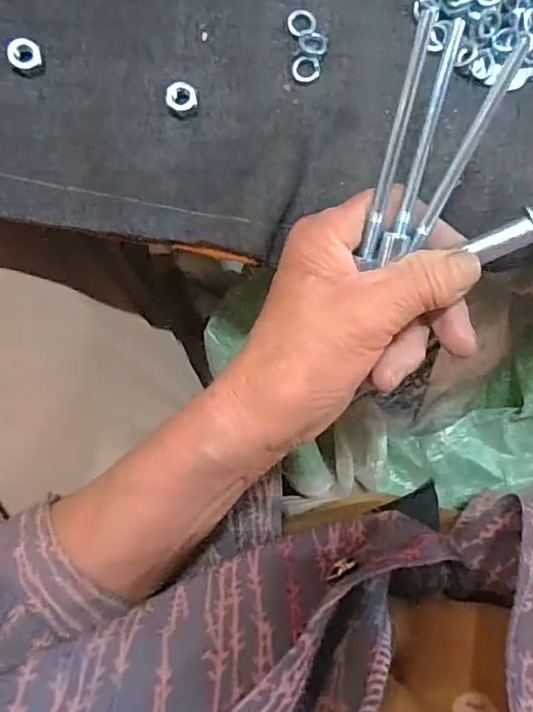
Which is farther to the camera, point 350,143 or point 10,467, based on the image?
point 10,467

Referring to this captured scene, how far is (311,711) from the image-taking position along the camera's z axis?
19.0cm

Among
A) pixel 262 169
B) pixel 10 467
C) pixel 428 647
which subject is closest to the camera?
pixel 428 647

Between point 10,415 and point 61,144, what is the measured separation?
144mm

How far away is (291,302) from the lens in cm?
21.4

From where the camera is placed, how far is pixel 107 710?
0.613ft

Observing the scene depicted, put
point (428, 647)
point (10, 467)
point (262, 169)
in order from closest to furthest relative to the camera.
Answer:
point (428, 647) < point (262, 169) < point (10, 467)

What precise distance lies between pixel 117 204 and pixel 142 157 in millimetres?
24

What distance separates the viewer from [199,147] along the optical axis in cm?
24.3

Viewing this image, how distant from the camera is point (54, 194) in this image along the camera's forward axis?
0.247 meters

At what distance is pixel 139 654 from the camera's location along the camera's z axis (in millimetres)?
197

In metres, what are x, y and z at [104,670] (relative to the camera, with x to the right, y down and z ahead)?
(-0.051, 0.099, 0.195)

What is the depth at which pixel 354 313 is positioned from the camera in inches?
8.11

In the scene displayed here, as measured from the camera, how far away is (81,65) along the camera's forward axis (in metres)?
0.243

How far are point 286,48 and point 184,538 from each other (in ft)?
0.741

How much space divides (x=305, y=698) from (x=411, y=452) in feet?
0.752

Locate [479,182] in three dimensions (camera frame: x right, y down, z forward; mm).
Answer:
(104, -85, 255)

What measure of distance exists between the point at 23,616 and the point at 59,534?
0.032m

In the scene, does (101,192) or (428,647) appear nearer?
(428,647)

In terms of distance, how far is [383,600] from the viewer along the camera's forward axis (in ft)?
0.699

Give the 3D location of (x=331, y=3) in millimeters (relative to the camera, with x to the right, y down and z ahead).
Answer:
(30, -167, 244)

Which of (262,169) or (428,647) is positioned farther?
(262,169)

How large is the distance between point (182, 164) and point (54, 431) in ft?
0.544
